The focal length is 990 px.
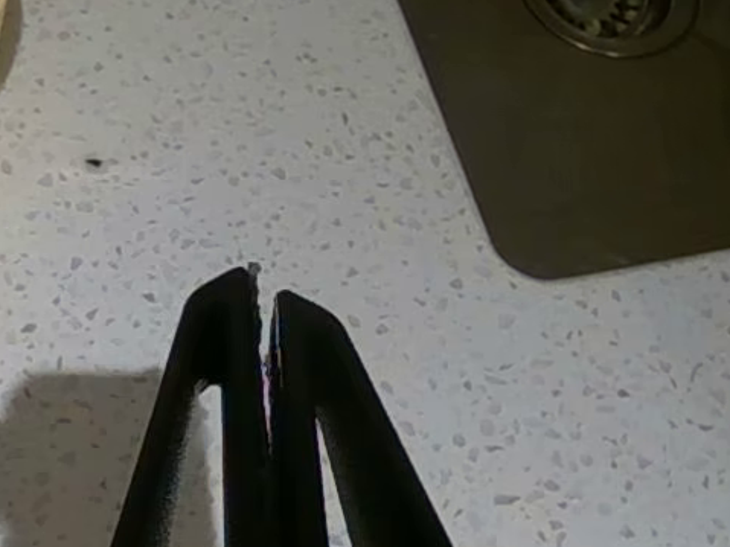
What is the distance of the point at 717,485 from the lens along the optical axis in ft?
0.94

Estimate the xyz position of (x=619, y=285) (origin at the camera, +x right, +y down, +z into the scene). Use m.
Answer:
(0.072, 0.004, 0.312)

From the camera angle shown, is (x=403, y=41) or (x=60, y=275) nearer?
(x=60, y=275)

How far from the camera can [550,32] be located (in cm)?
67.6

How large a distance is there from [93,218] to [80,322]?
0.111ft

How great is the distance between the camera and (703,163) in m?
0.65

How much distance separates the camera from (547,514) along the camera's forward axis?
0.27m

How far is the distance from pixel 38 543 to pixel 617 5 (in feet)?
1.87

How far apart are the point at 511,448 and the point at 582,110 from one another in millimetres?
411

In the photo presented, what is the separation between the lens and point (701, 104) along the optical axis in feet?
2.21

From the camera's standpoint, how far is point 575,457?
28.2cm

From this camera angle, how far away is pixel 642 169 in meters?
0.64

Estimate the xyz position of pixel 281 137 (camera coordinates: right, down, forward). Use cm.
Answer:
(-2.7, -4.1, 31.2)

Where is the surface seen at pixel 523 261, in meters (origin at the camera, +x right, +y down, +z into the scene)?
(0.045, -0.003, 0.310)

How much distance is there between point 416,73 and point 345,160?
0.142 ft

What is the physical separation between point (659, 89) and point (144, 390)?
0.49 metres

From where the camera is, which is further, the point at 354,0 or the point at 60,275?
the point at 354,0

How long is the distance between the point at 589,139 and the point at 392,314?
385 millimetres

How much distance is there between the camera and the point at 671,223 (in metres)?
0.63

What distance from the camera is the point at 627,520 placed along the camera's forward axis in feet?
0.91
